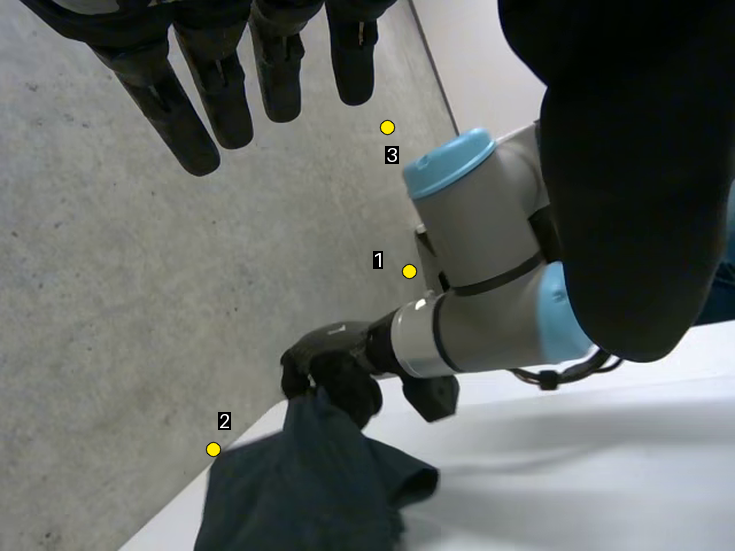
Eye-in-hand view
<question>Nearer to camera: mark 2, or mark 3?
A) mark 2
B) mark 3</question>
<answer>A)</answer>
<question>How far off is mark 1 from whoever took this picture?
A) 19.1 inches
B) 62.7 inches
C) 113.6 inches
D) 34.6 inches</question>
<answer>B)</answer>
